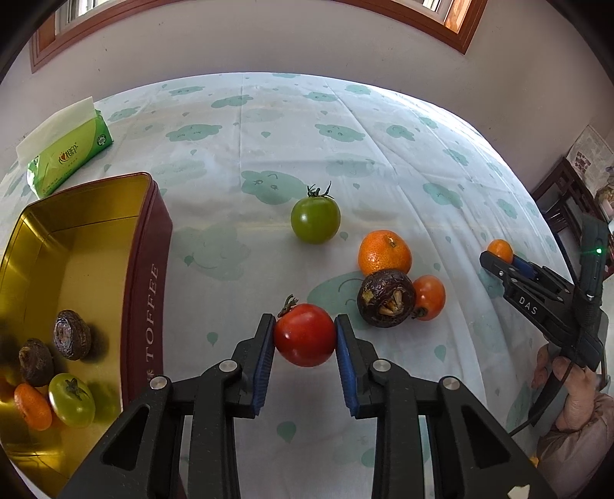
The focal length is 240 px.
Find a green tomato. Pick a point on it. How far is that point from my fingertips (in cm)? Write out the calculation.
Where the fingertips would meet: at (304, 322), depth ≈ 13.1 cm
Green tomato: at (316, 215), depth ≈ 15.8 cm
Forward = object depth - fingertip depth = 15.8 - 13.1 = 2.7 cm
Right of the fingertips ≈ 0.8 cm
Down from the fingertips ≈ -6.5 cm
Total distance = sqrt(forward^2 + right^2 + down^2) = sqrt(2.7^2 + 0.8^2 + (-6.5)^2) = 7.1 cm
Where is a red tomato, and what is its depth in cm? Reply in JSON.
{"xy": [306, 335], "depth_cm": 10.1}
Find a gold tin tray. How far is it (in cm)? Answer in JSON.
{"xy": [118, 253], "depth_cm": 14.6}
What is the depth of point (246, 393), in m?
0.067
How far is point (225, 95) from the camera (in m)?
0.298
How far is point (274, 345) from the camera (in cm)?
10.7
